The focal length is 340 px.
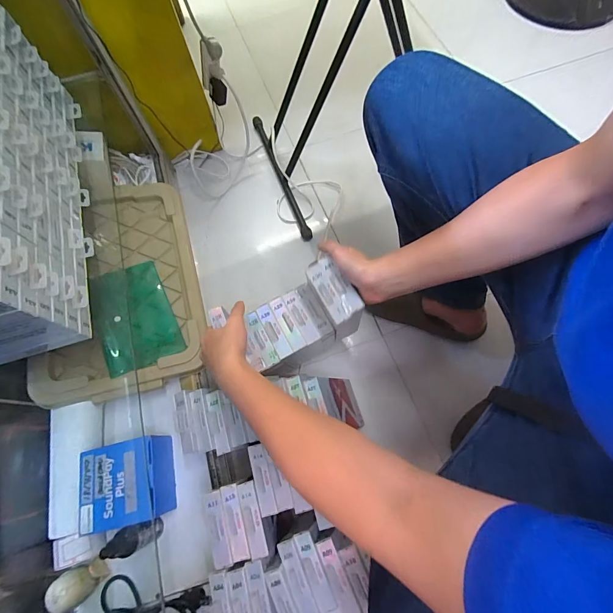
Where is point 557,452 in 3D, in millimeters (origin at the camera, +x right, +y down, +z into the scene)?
(270, 157, 368)

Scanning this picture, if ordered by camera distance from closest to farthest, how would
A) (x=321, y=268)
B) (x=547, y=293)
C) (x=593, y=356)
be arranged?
(x=593, y=356), (x=547, y=293), (x=321, y=268)

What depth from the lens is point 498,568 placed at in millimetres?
190

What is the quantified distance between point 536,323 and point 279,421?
0.337m

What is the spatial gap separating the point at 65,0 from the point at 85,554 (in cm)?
93.1

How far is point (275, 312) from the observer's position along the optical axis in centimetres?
60.1

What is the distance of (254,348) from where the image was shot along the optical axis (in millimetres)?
589

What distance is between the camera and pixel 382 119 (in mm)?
449

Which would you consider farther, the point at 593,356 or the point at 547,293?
the point at 547,293

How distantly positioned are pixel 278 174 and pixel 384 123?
0.564 meters

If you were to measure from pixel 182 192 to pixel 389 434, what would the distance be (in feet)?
2.791

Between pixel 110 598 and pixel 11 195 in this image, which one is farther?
pixel 110 598

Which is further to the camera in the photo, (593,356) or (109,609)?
(109,609)

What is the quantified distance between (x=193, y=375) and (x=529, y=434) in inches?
22.41

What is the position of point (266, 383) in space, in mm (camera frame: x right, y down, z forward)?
(-46, 90, 397)

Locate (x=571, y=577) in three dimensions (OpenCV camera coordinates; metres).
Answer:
(0.131, 0.134, 0.169)

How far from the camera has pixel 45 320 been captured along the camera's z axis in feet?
1.397

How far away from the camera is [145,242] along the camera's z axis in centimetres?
78.4

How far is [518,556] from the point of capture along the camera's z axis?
187mm

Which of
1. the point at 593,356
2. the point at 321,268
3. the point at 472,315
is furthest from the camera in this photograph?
the point at 472,315

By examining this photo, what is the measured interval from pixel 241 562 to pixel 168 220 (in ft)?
2.278

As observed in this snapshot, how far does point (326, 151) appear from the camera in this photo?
3.214 feet

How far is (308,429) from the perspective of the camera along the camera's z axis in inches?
13.22
